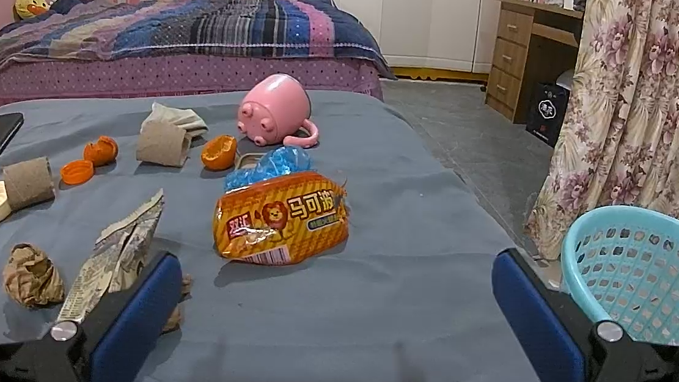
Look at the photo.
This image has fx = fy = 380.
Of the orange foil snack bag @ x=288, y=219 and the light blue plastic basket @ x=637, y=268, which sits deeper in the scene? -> light blue plastic basket
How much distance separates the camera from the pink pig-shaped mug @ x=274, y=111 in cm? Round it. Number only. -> 44
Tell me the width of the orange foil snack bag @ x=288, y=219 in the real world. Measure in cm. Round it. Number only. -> 7
